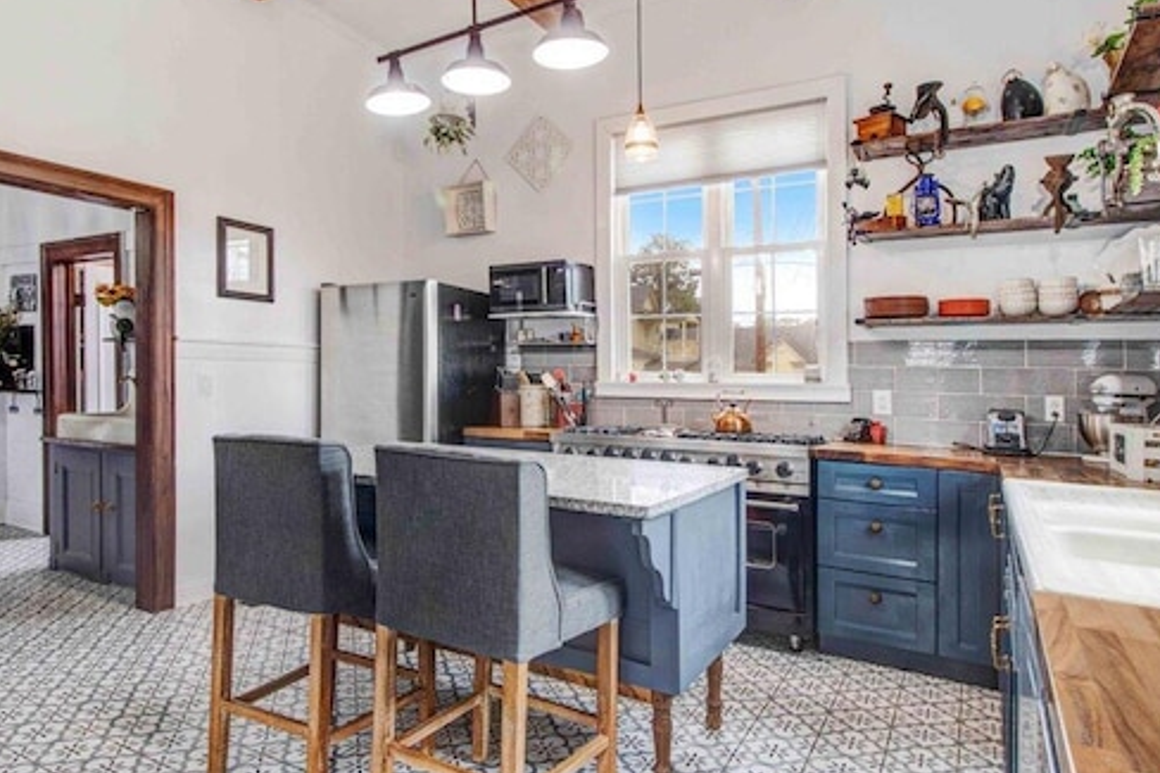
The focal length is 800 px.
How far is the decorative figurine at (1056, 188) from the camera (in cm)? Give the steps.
Edge pixels: (1058, 155), (1058, 232)
True span ≈ 30.3 cm
Span in pixels = 232 - 155 = 77 px
Depth = focal length * true span / span in pixels = 800 * 30.3 / 77 = 314.8 cm
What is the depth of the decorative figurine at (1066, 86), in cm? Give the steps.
Edge pixels: (1060, 63), (1060, 114)
True span ≈ 20.6 cm
Span in pixels = 114 - 63 = 51 px
Depth = focal length * true span / span in pixels = 800 * 20.6 / 51 = 323.1 cm
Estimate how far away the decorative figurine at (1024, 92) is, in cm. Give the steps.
Edge pixels: (1013, 69), (1013, 120)
True span ≈ 21.4 cm
Span in pixels = 120 - 69 = 51 px
Depth = focal length * true span / span in pixels = 800 * 21.4 / 51 = 335.7 cm
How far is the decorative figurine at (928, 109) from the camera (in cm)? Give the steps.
Edge pixels: (923, 82), (936, 155)
True span ≈ 32.1 cm
Span in pixels = sqrt((936 - 923)^2 + (155 - 82)^2) = 74 px
Depth = focal length * true span / span in pixels = 800 * 32.1 / 74 = 347.0 cm
